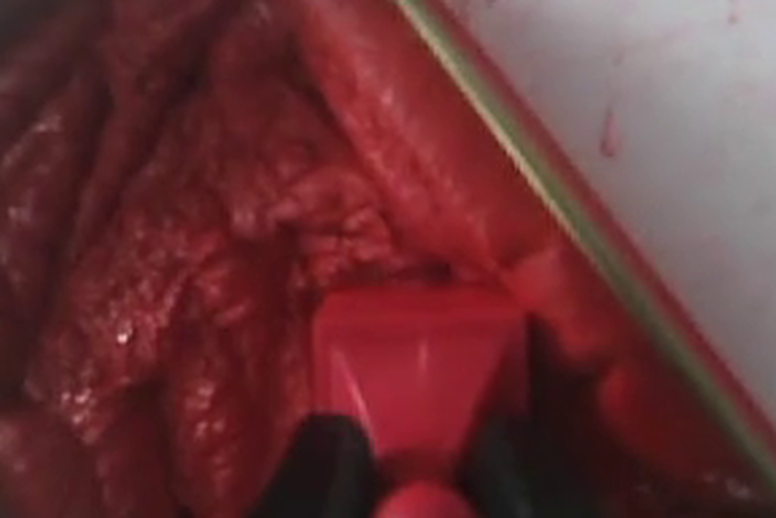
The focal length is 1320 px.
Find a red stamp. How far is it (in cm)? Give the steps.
Pixel: (416, 362)
Edge pixels: (313, 381), (526, 381)
Apparent span = 526 − 313 = 213 px
Real span ≈ 1.8 cm
Distance = focal length × real span / apparent span = 1320 × 1.8 / 213 = 11.2 cm
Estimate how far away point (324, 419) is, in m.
0.116
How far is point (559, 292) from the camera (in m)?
0.129
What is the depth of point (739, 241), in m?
0.144
